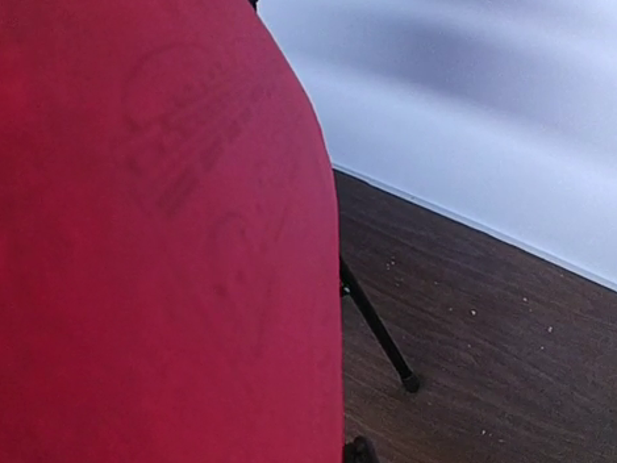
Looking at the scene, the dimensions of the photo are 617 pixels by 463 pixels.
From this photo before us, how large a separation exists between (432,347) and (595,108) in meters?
0.384

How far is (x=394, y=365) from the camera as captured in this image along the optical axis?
47.0 cm

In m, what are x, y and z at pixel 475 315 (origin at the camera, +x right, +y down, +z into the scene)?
(0.222, 0.113, 0.562)

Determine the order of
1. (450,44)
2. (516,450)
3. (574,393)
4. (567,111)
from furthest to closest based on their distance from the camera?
(450,44) → (567,111) → (574,393) → (516,450)

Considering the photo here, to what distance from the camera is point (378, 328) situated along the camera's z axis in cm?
45.1

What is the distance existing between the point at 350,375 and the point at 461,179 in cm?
36.5

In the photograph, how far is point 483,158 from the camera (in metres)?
0.637

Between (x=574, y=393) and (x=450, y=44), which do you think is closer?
(x=574, y=393)

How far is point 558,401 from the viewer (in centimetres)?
45.8

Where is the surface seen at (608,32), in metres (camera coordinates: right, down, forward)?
(0.369, -0.246, 0.426)

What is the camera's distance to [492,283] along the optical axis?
1.975 feet

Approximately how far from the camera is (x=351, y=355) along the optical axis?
20.66 inches

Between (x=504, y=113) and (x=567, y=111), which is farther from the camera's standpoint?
(x=504, y=113)

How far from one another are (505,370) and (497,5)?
47.1 centimetres

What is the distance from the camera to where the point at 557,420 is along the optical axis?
17.36 inches

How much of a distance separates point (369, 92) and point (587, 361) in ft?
1.718

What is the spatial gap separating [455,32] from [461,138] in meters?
0.165

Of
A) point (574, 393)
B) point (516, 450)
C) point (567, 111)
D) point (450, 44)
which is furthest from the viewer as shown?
point (450, 44)

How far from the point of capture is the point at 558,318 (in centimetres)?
54.9

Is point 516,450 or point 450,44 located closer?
point 516,450

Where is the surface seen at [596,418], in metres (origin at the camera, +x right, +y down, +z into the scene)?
(0.347, 0.234, 0.433)

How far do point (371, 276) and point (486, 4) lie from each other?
407mm

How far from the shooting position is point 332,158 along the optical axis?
0.824 meters
